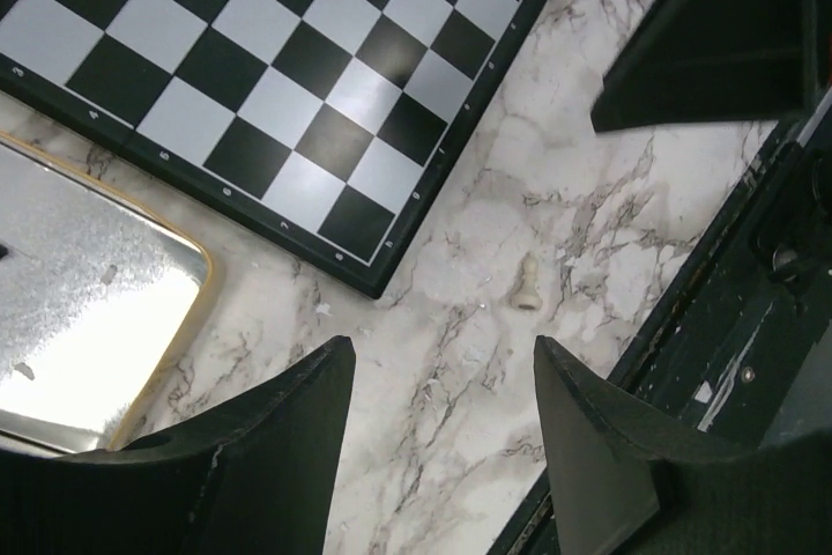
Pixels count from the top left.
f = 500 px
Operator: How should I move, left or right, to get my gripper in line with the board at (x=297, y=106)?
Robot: left
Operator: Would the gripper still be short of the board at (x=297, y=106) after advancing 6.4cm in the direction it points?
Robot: yep
